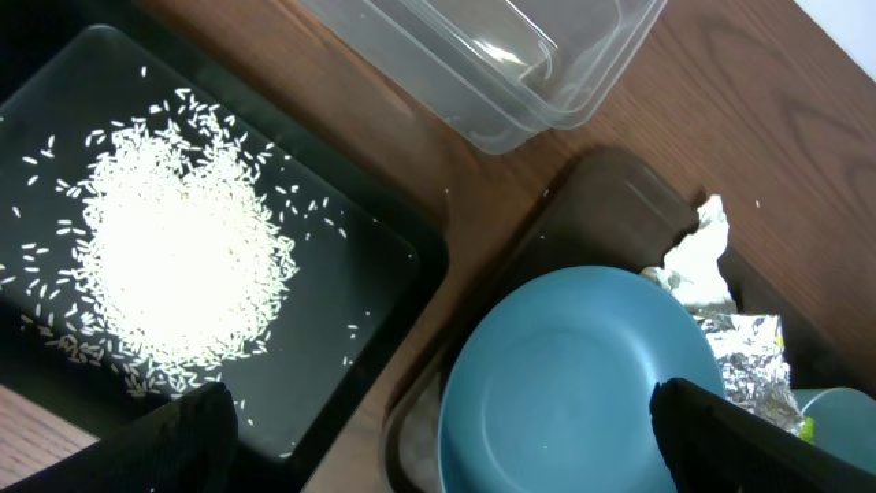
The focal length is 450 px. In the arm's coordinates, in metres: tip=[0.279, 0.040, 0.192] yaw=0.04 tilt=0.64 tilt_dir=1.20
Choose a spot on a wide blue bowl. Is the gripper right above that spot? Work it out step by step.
Wide blue bowl: at (589, 336)
Where the gripper would land: (351, 337)
Error right in the image ≈ 0.170 m
Error up in the image ≈ -0.001 m
Image right, in the arm's axes = (cos(yaw), sin(yaw)) = (cos(0.04), sin(0.04)) = (0.999, 0.040)
Image up, in the arm's axes = (-sin(yaw), cos(yaw)) = (-0.040, 0.999)
Move = error right × image right + error up × image up = 0.170 × (0.999, 0.040) + (-0.001) × (-0.040, 0.999) = (0.170, 0.006) m
Target = tip + move = (0.279, 0.040) + (0.170, 0.006) = (0.449, 0.046) m
Length of the move = √(0.170² + 0.006²) = 0.170 m
Lined up (within 0.02 m)? 0.170 ≥ 0.02, so no
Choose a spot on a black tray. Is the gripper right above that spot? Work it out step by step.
Black tray: at (74, 86)
Where the gripper would land: (351, 337)
Error right in the image ≈ -0.163 m
Error up in the image ≈ 0.145 m
Image right, in the arm's axes = (cos(yaw), sin(yaw)) = (cos(0.04), sin(0.04)) = (0.999, 0.040)
Image up, in the arm's axes = (-sin(yaw), cos(yaw)) = (-0.040, 0.999)
Move = error right × image right + error up × image up = -0.163 × (0.999, 0.040) + 0.145 × (-0.040, 0.999) = (-0.169, 0.138) m
Target = tip + move = (0.279, 0.040) + (-0.169, 0.138) = (0.110, 0.178) m
Length of the move = √((-0.169)² + 0.138²) = 0.218 m
Lined up (within 0.02 m)? 0.218 ≥ 0.02, so no
